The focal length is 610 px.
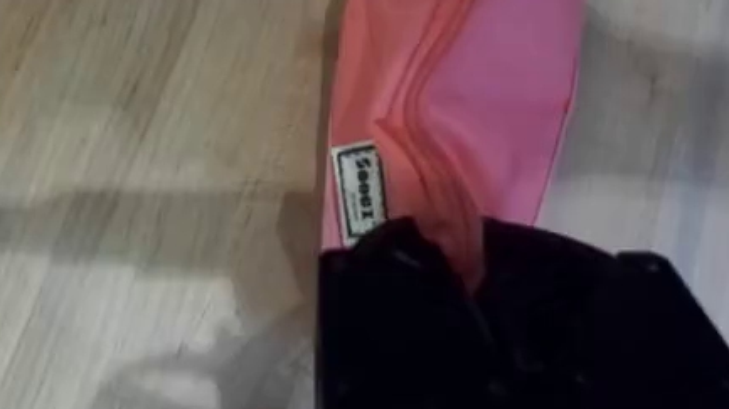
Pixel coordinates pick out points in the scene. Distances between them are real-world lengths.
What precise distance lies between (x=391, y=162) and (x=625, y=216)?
0.494 feet

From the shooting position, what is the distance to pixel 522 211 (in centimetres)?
21.8

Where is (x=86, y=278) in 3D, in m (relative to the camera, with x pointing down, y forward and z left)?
(0.029, 0.232, 0.108)

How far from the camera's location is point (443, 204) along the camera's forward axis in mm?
183

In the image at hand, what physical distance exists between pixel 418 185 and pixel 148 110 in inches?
4.92

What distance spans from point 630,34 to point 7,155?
0.286 m

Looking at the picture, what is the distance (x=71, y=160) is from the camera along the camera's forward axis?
0.772ft

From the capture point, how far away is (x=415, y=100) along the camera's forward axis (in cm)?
19.2

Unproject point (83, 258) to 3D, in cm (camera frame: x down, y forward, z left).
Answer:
(2.1, 23.2, 11.0)

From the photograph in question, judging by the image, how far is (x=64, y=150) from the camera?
0.771ft

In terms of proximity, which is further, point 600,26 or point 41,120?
point 600,26

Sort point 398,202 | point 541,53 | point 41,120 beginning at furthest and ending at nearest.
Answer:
1. point 41,120
2. point 541,53
3. point 398,202

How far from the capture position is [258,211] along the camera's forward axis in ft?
0.825

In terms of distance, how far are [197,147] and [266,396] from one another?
10.4 centimetres

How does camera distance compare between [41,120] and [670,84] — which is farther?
[670,84]

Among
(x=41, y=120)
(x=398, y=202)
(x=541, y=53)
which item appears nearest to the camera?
(x=398, y=202)

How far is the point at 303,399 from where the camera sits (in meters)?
0.247

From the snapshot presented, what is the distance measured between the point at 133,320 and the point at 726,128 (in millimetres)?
287

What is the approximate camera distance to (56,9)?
0.241m

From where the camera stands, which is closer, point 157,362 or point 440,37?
point 440,37

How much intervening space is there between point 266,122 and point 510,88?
0.103 metres

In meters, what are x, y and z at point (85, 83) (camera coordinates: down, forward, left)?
(-0.050, 0.240, 0.114)

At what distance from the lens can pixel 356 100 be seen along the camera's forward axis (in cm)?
20.7
